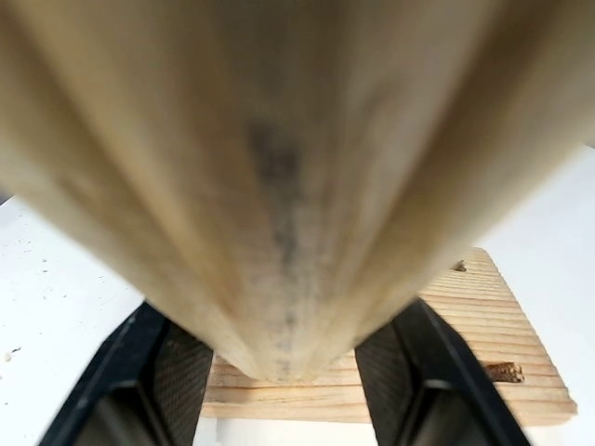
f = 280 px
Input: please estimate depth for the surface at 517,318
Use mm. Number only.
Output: 151
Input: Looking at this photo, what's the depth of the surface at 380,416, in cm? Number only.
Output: 7.3
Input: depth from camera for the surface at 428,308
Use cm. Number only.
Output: 7.1
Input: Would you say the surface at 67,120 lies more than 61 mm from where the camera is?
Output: nope
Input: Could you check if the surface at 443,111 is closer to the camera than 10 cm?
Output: yep
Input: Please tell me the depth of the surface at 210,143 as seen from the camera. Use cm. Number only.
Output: 4.1
